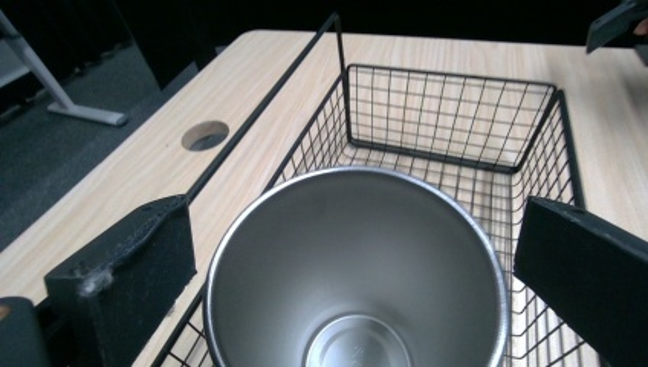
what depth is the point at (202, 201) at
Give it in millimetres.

280

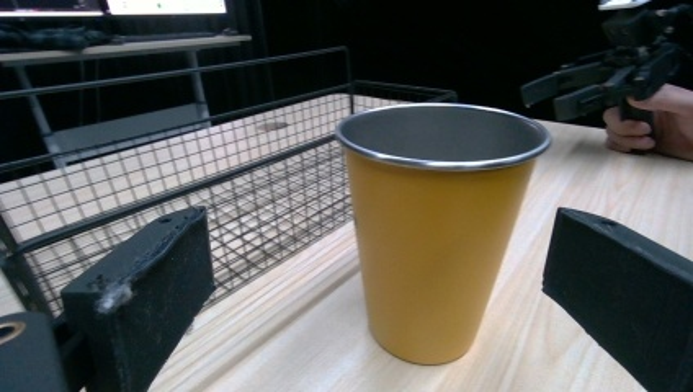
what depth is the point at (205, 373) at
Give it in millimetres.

173

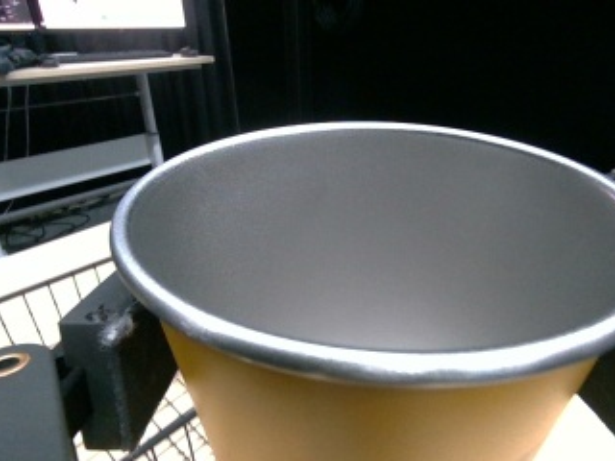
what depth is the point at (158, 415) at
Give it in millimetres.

243

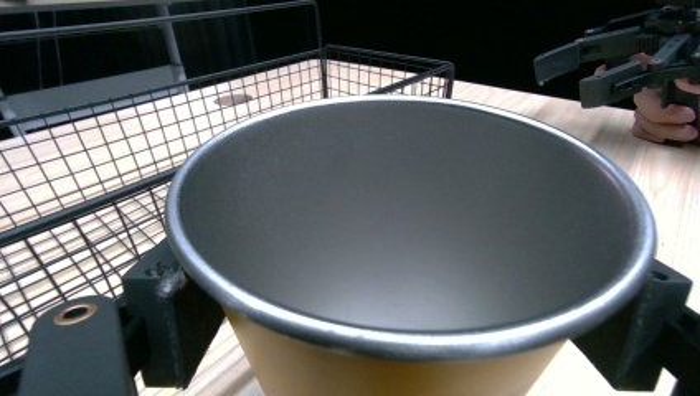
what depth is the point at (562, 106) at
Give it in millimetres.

423

